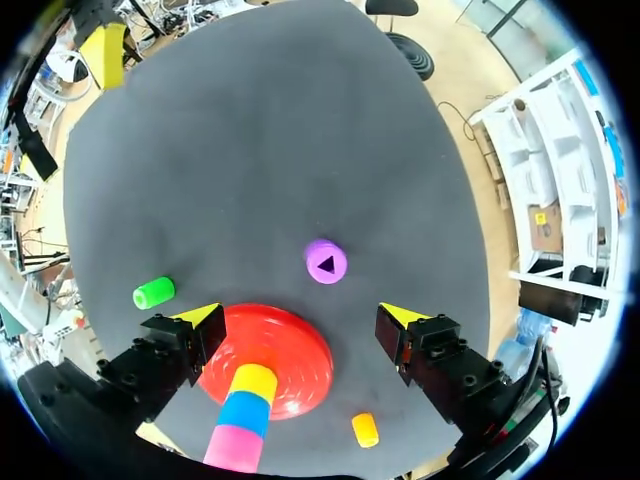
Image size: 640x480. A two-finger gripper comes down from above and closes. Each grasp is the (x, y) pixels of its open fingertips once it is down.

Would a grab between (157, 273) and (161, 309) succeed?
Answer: Yes

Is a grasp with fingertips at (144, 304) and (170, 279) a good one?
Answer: Yes

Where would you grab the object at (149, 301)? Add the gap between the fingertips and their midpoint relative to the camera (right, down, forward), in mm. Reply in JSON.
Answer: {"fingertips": [[149, 272], [165, 310]], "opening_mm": 46, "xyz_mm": [-169, 65, 187]}

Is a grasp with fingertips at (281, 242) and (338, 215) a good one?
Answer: No

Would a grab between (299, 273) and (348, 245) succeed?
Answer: Yes

